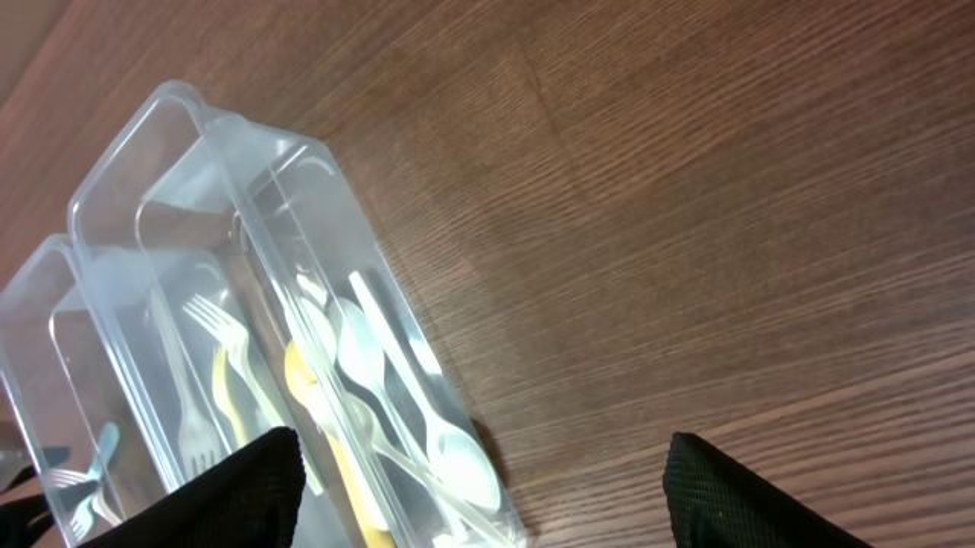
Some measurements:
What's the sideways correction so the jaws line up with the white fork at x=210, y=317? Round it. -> Best guess: 21 cm to the left.
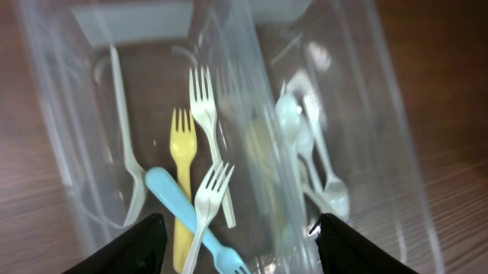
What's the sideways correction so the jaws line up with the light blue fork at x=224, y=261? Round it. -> Best guess: 2 cm to the left.
